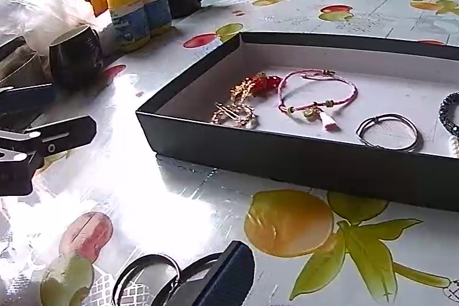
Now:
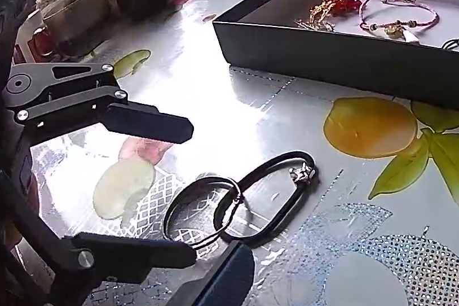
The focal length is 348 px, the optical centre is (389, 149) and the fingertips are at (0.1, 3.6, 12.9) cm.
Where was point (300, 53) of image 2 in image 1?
[219, 147]
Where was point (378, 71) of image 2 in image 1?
[294, 164]
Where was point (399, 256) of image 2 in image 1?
out of view
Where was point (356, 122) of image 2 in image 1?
[275, 219]
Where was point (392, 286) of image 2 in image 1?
out of view
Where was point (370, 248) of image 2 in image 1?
out of view
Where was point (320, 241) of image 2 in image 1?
out of view
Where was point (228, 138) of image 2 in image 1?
[156, 235]
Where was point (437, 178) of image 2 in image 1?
[354, 274]
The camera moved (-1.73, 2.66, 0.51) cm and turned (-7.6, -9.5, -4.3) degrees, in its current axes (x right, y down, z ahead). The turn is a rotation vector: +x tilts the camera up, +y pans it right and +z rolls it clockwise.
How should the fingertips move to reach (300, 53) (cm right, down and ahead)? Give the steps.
In image 1: (219, 147)
Lens distortion: too large to triangulate
Depth ≈ 22.6 cm
Right of the camera ≈ -6.1 cm
Down from the camera ≈ -6.5 cm
From the fingertips = (right, down, depth) − fingertips = (-6.1, -6.5, 22.6) − (0.1, 3.6, 12.9) = (-6.2, -10.1, 9.7) cm
Is that point where the fingertips would close? no
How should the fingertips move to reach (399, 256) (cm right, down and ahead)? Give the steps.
In image 1: out of view, so can't triangulate
Depth ≈ 14.7 cm
Right of the camera ≈ 0.4 cm
Down from the camera ≈ 4.7 cm
From the fingertips = (right, down, depth) − fingertips = (0.4, 4.7, 14.7) − (0.1, 3.6, 12.9) = (0.3, 1.1, 1.8) cm
Is that point where the fingertips would close? maybe
